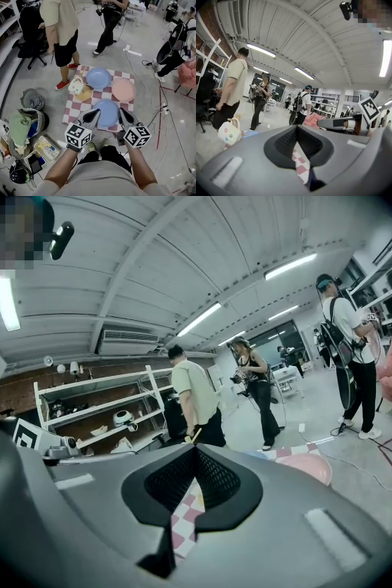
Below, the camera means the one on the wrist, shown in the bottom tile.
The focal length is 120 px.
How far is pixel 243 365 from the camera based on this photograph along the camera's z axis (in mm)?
1526

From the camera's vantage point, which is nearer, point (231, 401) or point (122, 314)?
point (122, 314)

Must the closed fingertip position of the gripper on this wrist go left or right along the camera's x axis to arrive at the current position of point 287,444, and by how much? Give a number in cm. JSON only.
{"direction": "right", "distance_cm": 122.8}

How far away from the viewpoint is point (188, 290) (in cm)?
170.9

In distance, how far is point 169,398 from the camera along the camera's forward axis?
279.6cm

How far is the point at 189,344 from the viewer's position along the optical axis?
436.5 centimetres

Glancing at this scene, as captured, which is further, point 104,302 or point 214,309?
point 214,309

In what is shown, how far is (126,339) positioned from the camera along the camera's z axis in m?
1.966

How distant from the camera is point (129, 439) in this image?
2.142 meters

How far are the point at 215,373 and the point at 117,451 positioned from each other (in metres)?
4.676

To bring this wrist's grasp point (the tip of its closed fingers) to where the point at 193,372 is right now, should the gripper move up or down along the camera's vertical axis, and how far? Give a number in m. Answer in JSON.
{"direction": "up", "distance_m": 0.220}

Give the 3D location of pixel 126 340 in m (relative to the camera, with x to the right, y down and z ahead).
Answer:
(-1.401, -1.018, 2.016)

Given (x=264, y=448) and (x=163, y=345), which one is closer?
(x=264, y=448)

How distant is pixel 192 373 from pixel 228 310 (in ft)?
9.815

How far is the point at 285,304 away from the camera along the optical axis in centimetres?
271.6

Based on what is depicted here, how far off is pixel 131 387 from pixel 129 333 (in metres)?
1.182

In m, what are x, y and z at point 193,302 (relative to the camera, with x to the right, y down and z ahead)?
(-0.046, -1.896, 2.061)

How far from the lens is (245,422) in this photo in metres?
2.507

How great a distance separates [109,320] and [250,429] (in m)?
3.217

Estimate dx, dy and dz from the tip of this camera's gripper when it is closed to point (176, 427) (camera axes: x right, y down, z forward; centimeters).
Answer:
(-35.1, 60.2, 194.6)

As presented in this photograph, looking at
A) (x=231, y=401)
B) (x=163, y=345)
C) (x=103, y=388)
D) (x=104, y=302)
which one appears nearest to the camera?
(x=104, y=302)

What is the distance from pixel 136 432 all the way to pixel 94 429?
2.794ft

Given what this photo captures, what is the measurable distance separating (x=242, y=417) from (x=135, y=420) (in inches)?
99.64

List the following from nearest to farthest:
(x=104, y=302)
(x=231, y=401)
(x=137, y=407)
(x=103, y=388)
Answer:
(x=104, y=302)
(x=103, y=388)
(x=137, y=407)
(x=231, y=401)

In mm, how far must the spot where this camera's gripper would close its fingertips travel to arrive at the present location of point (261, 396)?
1577

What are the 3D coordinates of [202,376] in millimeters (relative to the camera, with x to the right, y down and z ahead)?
(57, -138, 1001)

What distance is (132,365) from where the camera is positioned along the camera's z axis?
2.695 meters
